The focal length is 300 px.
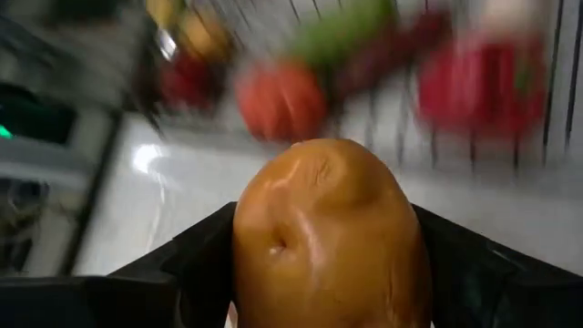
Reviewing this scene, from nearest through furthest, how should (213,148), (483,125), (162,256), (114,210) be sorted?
(162,256) < (483,125) < (213,148) < (114,210)

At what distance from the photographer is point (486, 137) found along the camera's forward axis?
0.18m

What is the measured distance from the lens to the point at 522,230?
202 mm

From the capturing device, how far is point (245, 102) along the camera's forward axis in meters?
0.24

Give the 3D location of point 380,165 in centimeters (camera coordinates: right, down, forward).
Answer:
(2.5, 0.0, 8.6)

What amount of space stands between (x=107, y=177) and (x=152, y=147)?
0.337 feet

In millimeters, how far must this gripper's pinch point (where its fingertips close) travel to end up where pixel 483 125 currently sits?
133

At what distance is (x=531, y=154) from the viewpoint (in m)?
0.21

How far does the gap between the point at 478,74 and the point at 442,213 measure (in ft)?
0.35

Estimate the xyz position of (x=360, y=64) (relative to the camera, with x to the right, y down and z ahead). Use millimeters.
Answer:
(53, -83, 239)

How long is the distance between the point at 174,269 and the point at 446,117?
7.36 inches

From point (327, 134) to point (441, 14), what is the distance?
0.444 ft

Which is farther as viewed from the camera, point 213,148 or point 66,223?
point 66,223

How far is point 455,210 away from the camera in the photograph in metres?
0.22

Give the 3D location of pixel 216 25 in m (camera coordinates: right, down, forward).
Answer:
(-0.095, -0.174, 0.359)

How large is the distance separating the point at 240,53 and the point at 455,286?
347mm

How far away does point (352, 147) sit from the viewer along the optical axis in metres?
0.09

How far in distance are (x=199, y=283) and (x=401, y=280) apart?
4.8 centimetres

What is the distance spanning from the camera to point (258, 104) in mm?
239

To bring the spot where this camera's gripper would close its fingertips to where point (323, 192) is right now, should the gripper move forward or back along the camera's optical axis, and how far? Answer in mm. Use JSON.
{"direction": "back", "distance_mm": 33}

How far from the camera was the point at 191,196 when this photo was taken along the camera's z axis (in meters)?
0.35

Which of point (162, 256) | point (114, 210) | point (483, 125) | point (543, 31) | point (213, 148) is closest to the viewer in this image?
point (162, 256)

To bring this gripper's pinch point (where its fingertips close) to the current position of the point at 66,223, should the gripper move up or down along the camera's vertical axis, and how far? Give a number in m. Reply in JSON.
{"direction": "down", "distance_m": 0.068}

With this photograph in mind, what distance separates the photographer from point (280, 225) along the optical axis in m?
0.08

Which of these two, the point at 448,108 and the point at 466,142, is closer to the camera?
the point at 448,108

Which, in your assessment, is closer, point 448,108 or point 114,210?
point 448,108

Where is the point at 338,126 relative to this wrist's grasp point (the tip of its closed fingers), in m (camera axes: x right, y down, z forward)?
(0.032, -0.058, 0.170)
